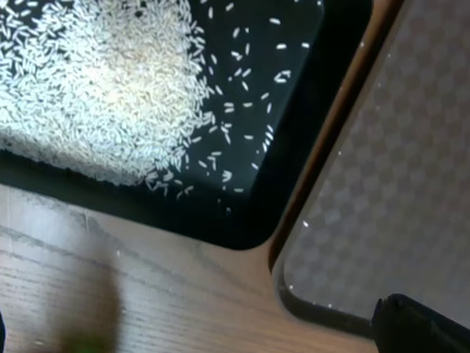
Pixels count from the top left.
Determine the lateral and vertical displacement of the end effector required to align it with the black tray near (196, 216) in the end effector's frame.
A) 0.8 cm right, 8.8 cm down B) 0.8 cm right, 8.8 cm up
A
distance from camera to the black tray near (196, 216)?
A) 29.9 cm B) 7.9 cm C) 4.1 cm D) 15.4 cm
A
